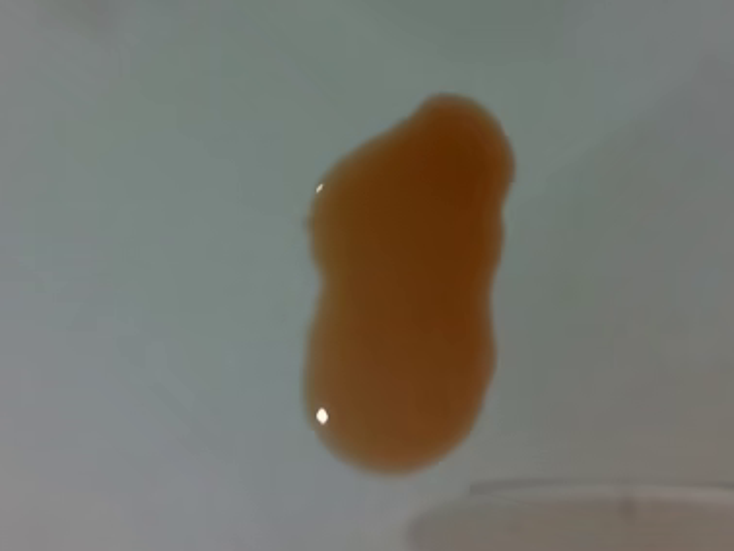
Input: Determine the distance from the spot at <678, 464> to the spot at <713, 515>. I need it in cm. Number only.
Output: 1.1
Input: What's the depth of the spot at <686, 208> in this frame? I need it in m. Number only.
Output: 0.230
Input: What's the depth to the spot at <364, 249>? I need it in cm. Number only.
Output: 23.5
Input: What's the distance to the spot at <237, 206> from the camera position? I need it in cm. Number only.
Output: 23.7
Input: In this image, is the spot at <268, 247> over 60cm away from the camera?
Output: no
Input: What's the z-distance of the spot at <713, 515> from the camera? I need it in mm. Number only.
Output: 226
